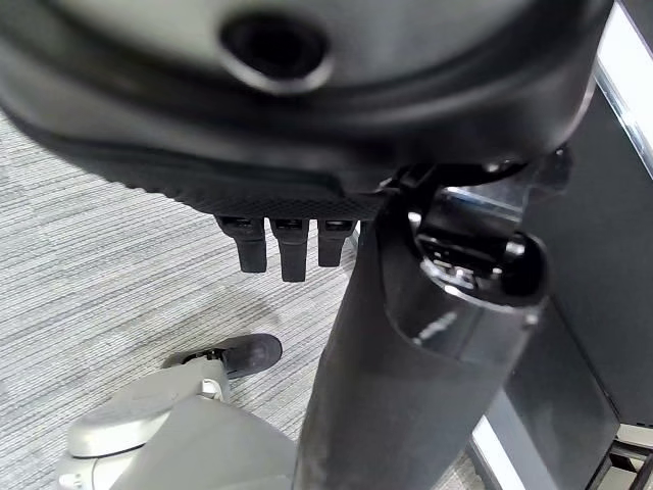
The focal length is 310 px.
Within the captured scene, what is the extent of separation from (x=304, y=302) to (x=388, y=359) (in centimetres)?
57.2

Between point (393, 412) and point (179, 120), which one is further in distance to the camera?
point (393, 412)

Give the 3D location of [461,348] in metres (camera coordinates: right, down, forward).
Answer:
(0.025, 0.019, 0.065)

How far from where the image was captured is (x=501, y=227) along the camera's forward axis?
6.6 centimetres

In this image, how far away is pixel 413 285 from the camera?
0.215ft

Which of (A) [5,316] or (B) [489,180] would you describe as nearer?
(B) [489,180]

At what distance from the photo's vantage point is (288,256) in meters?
0.164

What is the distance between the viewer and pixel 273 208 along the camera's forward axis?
0.082 meters

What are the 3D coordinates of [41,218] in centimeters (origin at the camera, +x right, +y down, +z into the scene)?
(-51.0, -6.5, 52.3)

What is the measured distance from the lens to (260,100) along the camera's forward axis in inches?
2.03

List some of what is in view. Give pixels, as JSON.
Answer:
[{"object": "grey striped floor", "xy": [113, 256]}]

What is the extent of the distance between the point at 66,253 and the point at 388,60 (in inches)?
26.61

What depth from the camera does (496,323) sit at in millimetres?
62

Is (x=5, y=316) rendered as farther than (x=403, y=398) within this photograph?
Yes

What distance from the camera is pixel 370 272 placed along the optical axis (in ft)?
0.248

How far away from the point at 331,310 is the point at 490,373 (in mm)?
590

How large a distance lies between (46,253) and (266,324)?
0.386 m

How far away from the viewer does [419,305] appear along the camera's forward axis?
65 millimetres
